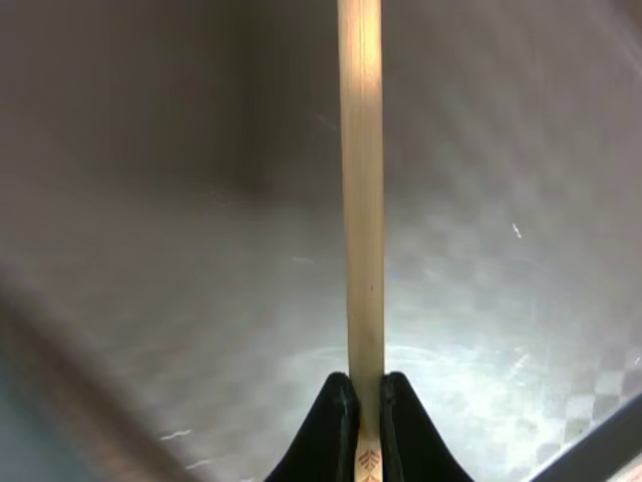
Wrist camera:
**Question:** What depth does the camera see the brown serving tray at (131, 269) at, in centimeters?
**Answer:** 20.1 centimeters

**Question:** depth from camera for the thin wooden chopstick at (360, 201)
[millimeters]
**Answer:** 85 millimeters

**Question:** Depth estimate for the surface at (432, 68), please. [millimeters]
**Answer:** 182 millimeters

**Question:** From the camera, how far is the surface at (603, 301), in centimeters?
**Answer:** 18.8 centimeters

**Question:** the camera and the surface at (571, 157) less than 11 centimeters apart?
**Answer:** no

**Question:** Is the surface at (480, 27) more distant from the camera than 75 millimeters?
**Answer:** yes

